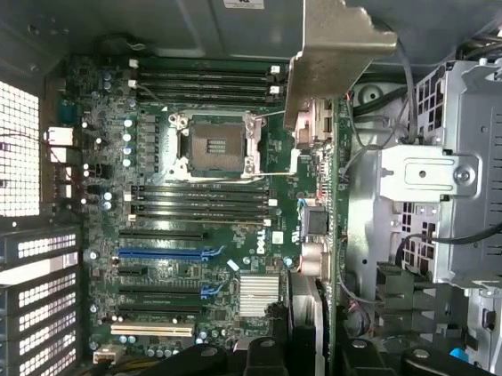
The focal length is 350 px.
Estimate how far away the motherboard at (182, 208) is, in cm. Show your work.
True size ≈ 28.8 cm
Edge pixels: (78, 208), (346, 208)
Size in the image = 346 - 78 = 268 px
Depth = focal length · true size / size in the image = 350 · 28.8 / 268 = 37.6 cm
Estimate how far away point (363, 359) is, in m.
0.101
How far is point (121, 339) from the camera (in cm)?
37.4
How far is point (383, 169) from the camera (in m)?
0.299
